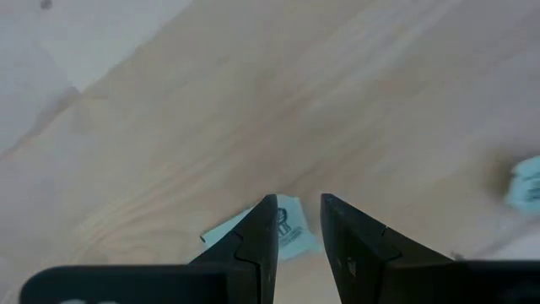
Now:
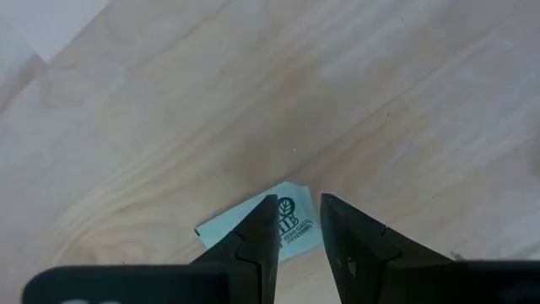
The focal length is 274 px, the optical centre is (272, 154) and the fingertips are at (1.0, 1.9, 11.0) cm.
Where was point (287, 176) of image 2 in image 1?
[281, 190]
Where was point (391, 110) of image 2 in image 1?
[374, 129]
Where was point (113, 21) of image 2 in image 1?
[142, 62]
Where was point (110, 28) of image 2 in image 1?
[138, 67]
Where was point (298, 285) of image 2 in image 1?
[291, 286]
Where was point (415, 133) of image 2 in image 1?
[394, 149]
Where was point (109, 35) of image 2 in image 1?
[136, 73]
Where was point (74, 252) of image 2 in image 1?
[90, 257]
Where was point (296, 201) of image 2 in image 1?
[289, 211]
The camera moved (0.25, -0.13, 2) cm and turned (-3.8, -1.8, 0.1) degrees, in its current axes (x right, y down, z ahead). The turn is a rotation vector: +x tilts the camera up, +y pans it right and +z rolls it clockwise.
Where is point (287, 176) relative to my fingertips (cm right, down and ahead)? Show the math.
Match in image 1: (281, 190)
Lens distortion: small
With the camera's turn undone = (281, 190) rotated by (3.8, 1.8, -0.1) degrees = (290, 172)
Parallax in y = 172 - 176 = -4 px, too small to triangulate
Depth ≈ 11.3 cm
Right of the camera = (x - centre x) · depth / focal length = (287 - 272) · 11.3 / 274 = 0.6 cm
Down from the camera = (y - centre y) · depth / focal length = (176 - 154) · 11.3 / 274 = 0.9 cm
Offset = (right, down, depth) - fingertips = (0.6, 0.9, 11.3) - (1.0, 1.9, 11.0) = (-0.4, -1.0, 0.3) cm
Between the fingers? maybe
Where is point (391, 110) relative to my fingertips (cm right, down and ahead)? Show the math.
Match in image 1: (374, 129)
Lens distortion: small, but the parallax is too slight for a reliable depth
Depth ≈ 10.3 cm
Right of the camera = (x - centre x) · depth / focal length = (391 - 272) · 10.3 / 274 = 4.5 cm
Down from the camera = (y - centre y) · depth / focal length = (110 - 154) · 10.3 / 274 = -1.7 cm
Offset = (right, down, depth) - fingertips = (4.5, -1.7, 10.3) - (1.0, 1.9, 11.0) = (3.5, -3.6, -0.7) cm
Between the fingers? no
